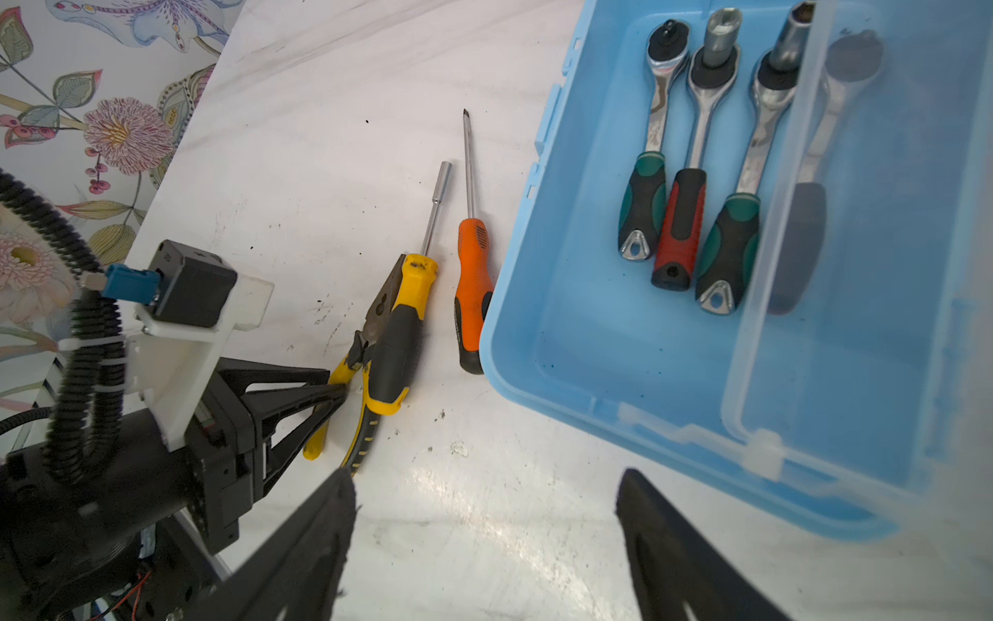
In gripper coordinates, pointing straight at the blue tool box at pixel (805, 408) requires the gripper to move down.
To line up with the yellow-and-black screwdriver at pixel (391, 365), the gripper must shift left.
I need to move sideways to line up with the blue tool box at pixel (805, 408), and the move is 16 cm to the right.
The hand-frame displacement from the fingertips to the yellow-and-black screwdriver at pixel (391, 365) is 6 cm to the left, 6 cm down and 13 cm forward.
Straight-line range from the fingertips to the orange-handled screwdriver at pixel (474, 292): 14 cm.
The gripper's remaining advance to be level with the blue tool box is 7 cm.
